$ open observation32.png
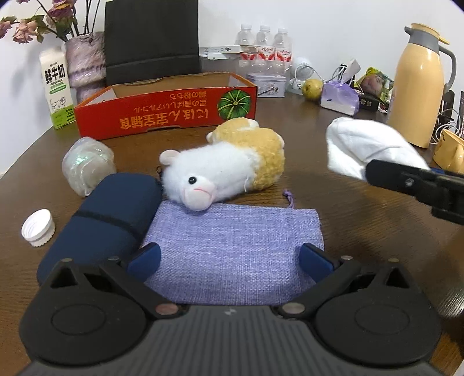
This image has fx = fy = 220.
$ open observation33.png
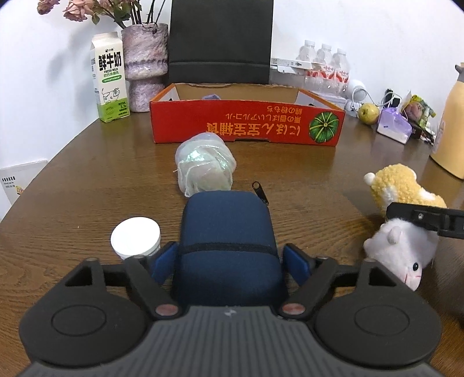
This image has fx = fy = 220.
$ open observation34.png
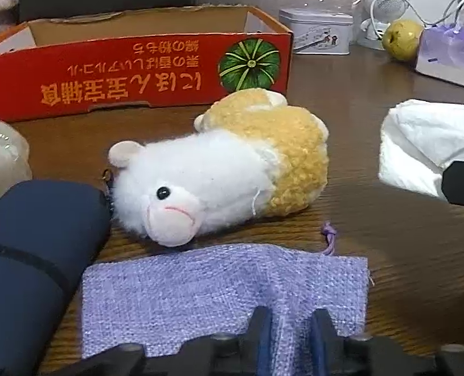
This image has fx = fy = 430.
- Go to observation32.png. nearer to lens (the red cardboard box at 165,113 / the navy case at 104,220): the navy case
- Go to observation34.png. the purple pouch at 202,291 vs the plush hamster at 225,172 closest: the purple pouch
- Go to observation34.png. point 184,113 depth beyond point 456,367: 31.5 cm
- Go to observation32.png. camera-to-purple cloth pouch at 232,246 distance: 16.1 cm
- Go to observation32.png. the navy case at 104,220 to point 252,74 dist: 56.9 cm
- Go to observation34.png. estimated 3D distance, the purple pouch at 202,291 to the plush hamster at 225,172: 6.3 cm
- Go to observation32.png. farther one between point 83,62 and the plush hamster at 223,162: point 83,62
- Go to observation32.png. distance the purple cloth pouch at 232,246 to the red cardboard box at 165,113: 27.2 cm
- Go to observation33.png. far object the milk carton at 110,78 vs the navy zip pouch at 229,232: the milk carton
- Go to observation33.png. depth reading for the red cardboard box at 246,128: 33.6 cm
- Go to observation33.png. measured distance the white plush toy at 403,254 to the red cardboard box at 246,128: 28.4 cm
